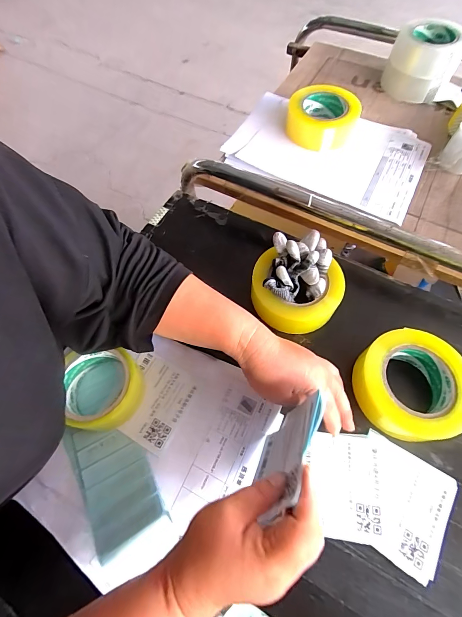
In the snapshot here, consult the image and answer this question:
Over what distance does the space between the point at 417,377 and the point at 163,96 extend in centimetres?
199.8

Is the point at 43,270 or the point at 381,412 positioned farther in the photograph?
the point at 381,412

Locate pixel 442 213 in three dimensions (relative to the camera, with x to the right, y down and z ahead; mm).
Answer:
(341, -156, 494)

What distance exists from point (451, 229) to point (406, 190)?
0.094 meters

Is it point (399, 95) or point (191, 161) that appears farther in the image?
point (399, 95)

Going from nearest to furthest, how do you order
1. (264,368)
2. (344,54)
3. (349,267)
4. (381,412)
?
(264,368) < (381,412) < (349,267) < (344,54)

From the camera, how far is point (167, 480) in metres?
0.374

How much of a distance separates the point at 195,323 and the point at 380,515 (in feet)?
0.957

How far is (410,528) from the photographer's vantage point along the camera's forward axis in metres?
0.348

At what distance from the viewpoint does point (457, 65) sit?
589 millimetres

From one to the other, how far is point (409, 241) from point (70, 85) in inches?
86.13

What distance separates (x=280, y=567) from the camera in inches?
8.98

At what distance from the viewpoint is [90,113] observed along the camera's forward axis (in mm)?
1755

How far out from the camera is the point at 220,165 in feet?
1.599

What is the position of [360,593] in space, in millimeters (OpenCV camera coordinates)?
(130, 284, 329)

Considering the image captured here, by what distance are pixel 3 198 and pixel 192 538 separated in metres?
0.281

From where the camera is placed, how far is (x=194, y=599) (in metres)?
0.233

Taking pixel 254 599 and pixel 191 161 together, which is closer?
pixel 254 599

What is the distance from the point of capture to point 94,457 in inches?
15.14

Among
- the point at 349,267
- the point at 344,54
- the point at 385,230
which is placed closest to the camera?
the point at 385,230

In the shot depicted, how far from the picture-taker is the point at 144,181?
5.488ft

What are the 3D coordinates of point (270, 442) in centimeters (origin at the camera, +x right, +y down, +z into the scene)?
(4.6, 15.1, 36.7)

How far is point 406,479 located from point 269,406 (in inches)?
6.76
